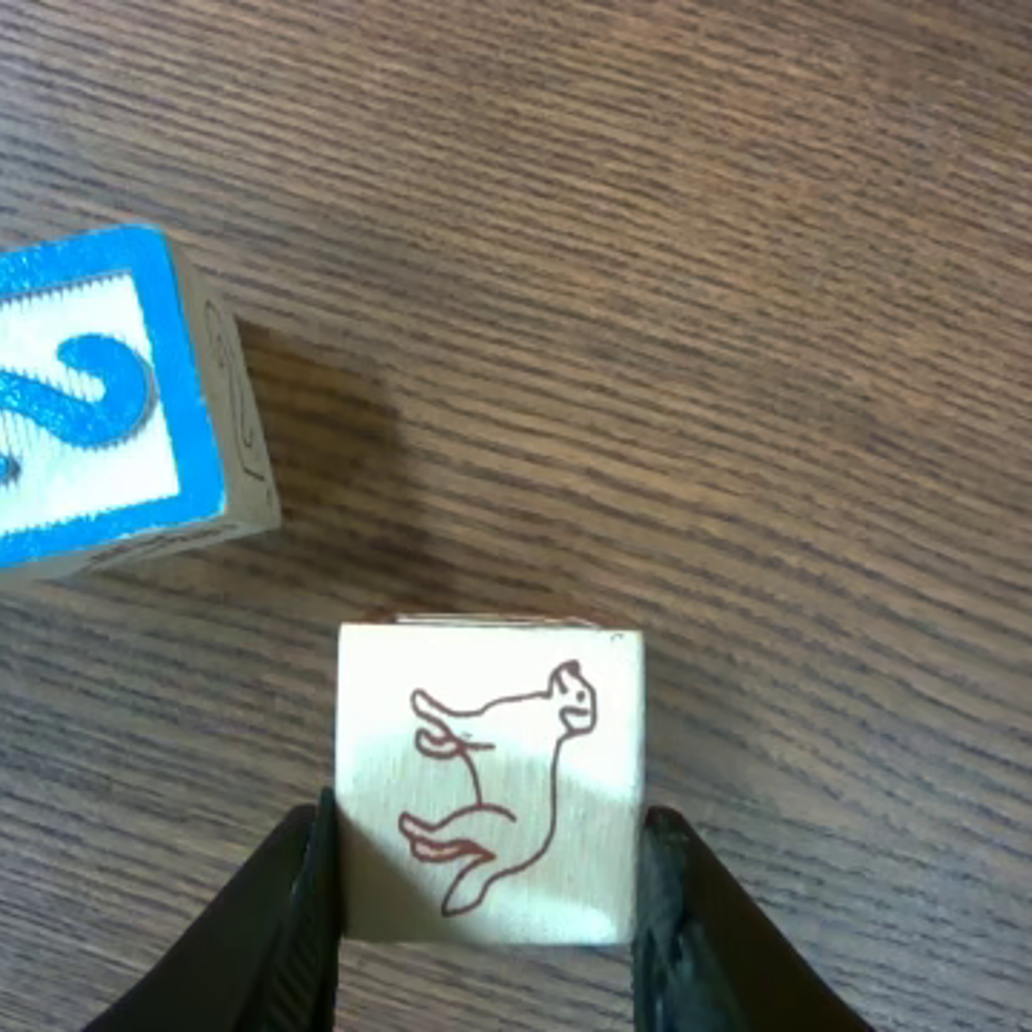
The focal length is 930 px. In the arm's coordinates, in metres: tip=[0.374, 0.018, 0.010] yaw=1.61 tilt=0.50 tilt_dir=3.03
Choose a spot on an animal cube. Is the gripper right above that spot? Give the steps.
Animal cube: at (485, 729)
Spot straight below the gripper: (487, 855)
Error right in the picture ≈ 0.000 m
Error up in the picture ≈ 0.014 m
Picture right, in the arm's axes = (cos(yaw), sin(yaw)) = (cos(1.61), sin(1.61)) = (-0.039, 0.999)
Picture up, in the arm's axes = (-sin(yaw), cos(yaw)) = (-0.999, -0.039)
Move = error right × picture right + error up × picture up = 0.000 × (-0.039, 0.999) + 0.014 × (-0.999, -0.039) = (-0.014, -0.001) m
New position = tip + move = (0.374, 0.018) + (-0.014, -0.001) = (0.360, 0.017) m
Distance to move = √((-0.014)² + (-0.001)²) = 0.014 m
Lined up (within 0.02 m)? 0.014 < 0.02, so yes
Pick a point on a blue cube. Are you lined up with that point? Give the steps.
Blue cube: at (53, 402)
Spot straight below the gripper: (487, 855)
Error right in the picture ≈ -0.042 m
Error up in the picture ≈ 0.045 m
Picture right, in the arm's axes = (cos(yaw), sin(yaw)) = (cos(1.61), sin(1.61)) = (-0.039, 0.999)
Picture up, in the arm's axes = (-sin(yaw), cos(yaw)) = (-0.999, -0.039)
Move = error right × picture right + error up × picture up = -0.042 × (-0.039, 0.999) + 0.045 × (-0.999, -0.039) = (-0.043, -0.044) m
New position = tip + move = (0.374, 0.018) + (-0.043, -0.044) = (0.331, -0.026) m
Distance to move = √((-0.043)² + (-0.044)²) = 0.062 m
Lined up (within 0.02 m)? 0.062 ≥ 0.02, so no
